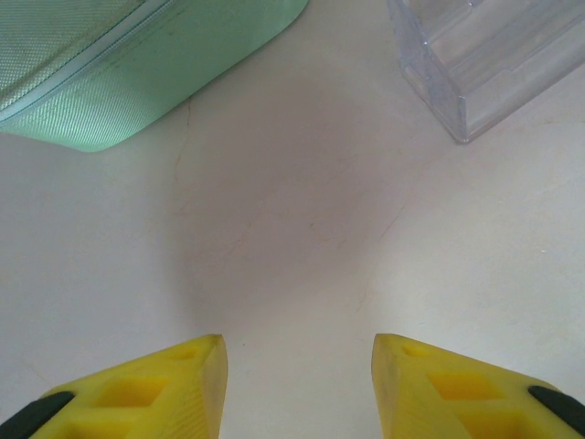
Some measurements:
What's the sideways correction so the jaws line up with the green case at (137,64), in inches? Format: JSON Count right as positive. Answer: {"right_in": -3.5}
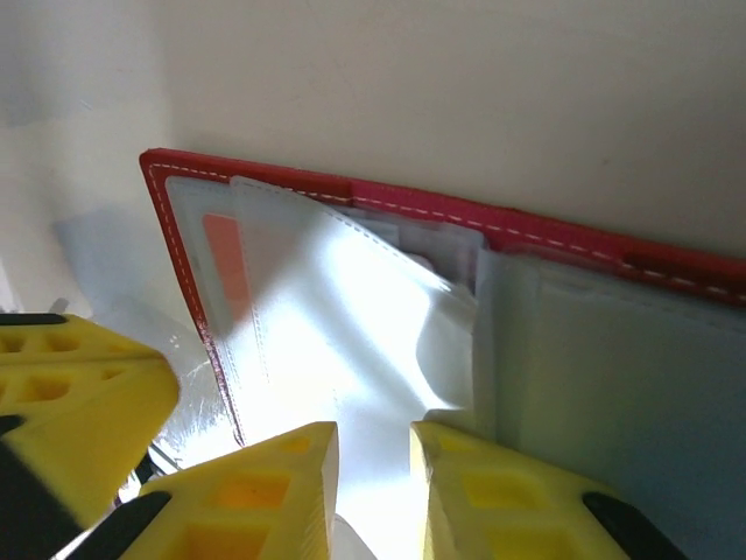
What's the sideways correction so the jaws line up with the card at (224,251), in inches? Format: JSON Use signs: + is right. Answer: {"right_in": -1.4}
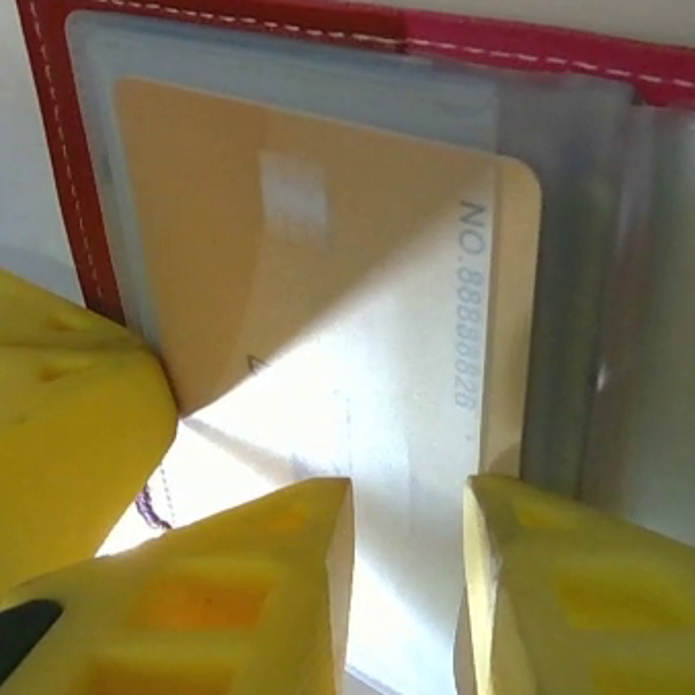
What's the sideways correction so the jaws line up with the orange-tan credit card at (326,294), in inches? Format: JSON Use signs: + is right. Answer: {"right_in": -0.4}
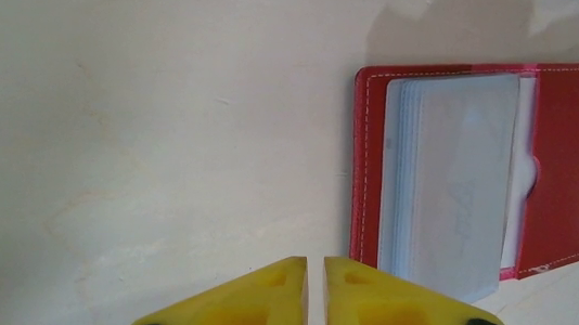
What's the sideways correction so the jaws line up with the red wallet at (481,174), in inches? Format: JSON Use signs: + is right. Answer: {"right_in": 2.6}
